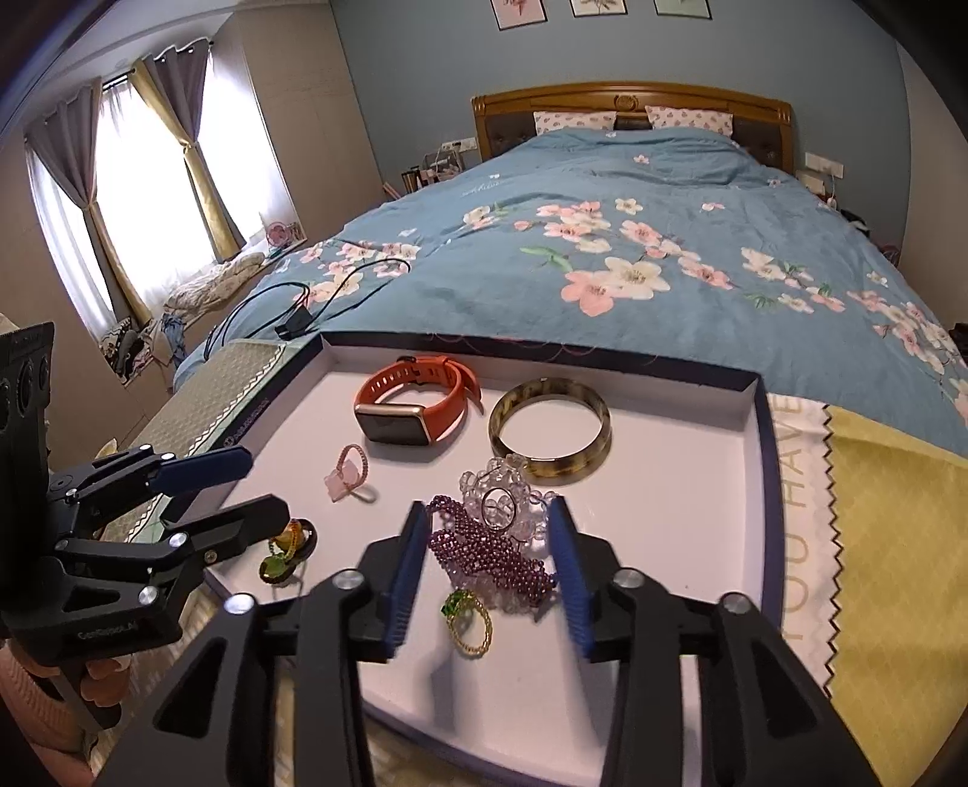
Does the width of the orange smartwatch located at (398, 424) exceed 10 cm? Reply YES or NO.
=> NO
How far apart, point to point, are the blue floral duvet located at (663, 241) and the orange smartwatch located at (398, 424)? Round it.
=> 59 cm
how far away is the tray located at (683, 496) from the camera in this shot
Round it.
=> 15 cm
